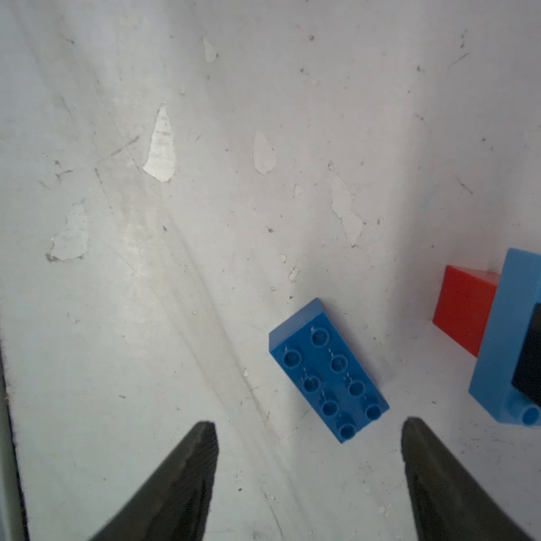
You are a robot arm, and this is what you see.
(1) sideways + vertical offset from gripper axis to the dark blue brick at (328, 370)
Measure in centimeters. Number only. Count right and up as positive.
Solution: [1.0, -2.3]
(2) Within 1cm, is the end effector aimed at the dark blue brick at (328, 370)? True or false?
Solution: false
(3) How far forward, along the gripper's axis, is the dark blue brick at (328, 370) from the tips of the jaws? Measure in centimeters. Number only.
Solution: 5.1
